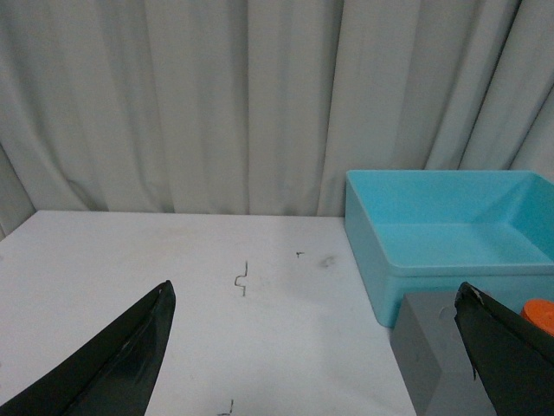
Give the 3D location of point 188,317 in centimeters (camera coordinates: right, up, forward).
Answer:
(-10.9, -12.9, 42.5)

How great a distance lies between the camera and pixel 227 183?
1.919 feet

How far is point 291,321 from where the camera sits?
419mm

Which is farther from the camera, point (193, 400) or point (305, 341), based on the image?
point (305, 341)

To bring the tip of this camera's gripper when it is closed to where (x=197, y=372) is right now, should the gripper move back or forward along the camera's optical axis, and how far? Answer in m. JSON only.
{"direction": "forward", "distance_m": 0.259}

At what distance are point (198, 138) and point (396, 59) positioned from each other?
0.988 feet

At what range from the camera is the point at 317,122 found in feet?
1.69

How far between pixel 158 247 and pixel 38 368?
220 millimetres

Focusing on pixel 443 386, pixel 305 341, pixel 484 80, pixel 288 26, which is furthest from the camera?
pixel 484 80

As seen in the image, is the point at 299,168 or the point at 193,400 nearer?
the point at 193,400

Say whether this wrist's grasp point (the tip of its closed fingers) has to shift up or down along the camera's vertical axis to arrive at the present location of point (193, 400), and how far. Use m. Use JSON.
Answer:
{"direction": "down", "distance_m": 0.162}

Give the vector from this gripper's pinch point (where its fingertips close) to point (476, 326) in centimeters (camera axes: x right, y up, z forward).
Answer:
(4.4, -0.8, -1.2)

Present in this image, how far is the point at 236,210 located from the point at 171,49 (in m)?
0.28

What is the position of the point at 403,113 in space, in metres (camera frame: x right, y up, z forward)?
(0.191, 0.149, 0.516)

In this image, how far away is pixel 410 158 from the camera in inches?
21.91

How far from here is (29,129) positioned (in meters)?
0.52

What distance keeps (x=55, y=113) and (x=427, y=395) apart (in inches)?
23.77

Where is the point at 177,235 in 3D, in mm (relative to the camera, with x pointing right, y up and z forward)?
(-164, -37, 568)

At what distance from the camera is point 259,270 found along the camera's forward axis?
0.50 m

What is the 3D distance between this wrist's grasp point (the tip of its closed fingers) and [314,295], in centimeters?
36.8

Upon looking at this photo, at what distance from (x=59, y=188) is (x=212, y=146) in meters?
0.29

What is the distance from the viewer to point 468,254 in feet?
1.74

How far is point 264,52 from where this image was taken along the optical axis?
45.5cm

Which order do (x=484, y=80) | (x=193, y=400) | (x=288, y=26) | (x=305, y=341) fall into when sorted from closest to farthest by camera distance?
(x=193, y=400)
(x=305, y=341)
(x=288, y=26)
(x=484, y=80)

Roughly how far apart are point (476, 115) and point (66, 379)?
1.988 feet

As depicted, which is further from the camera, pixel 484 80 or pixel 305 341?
pixel 484 80

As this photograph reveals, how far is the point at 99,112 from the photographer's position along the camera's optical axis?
502 millimetres
